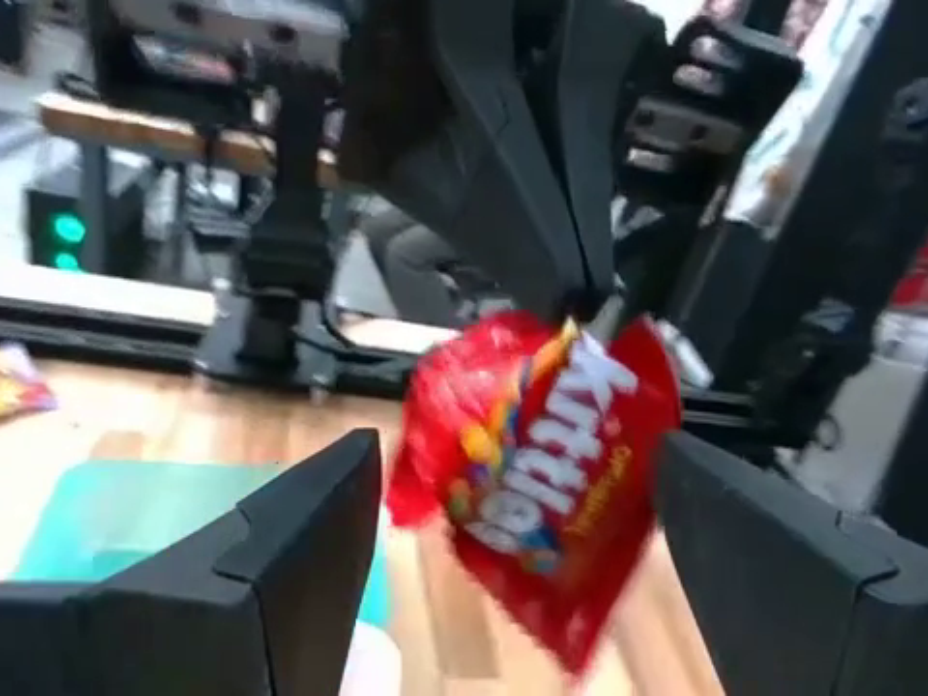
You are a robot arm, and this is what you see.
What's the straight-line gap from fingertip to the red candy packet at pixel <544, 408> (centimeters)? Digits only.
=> 1.0
